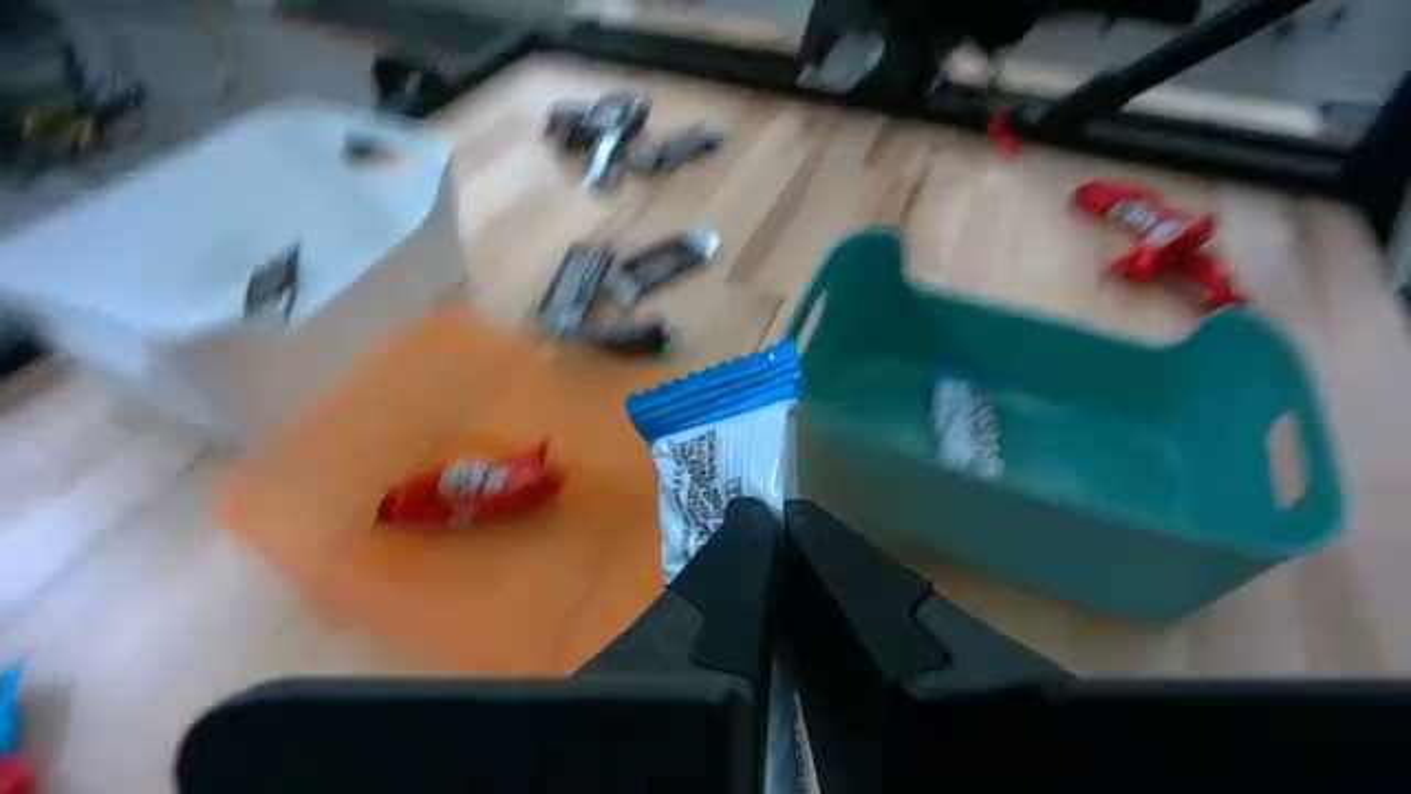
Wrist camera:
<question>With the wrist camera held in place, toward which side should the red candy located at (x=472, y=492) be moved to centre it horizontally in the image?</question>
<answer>Right.</answer>
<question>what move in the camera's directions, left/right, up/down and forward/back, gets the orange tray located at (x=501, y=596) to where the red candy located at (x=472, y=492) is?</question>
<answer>1.5 centimeters left / 4.2 centimeters up / 0.9 centimeters forward.</answer>
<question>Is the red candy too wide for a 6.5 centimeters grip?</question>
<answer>Nope.</answer>
